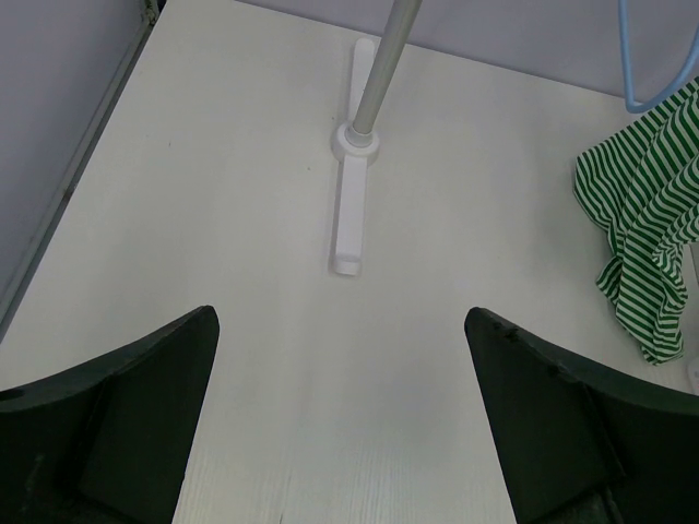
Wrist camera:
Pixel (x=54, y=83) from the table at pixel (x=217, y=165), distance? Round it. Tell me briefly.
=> Measured in 3D, the distance from pixel (x=54, y=83) to the table at pixel (x=217, y=165) is 0.19 meters.
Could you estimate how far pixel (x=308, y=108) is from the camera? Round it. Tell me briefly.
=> The estimated depth of pixel (x=308, y=108) from the camera is 0.57 meters.
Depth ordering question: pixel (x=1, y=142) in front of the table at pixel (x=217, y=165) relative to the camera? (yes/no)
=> Yes
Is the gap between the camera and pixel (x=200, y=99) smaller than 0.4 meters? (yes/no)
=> No
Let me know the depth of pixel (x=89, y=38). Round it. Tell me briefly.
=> The distance from the camera to pixel (x=89, y=38) is 0.51 meters.
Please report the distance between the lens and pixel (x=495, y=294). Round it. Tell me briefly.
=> Pixel (x=495, y=294) sits 0.51 meters from the camera.
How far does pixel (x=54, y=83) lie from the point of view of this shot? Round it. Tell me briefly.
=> From the viewpoint of this photo, pixel (x=54, y=83) is 0.46 meters away.
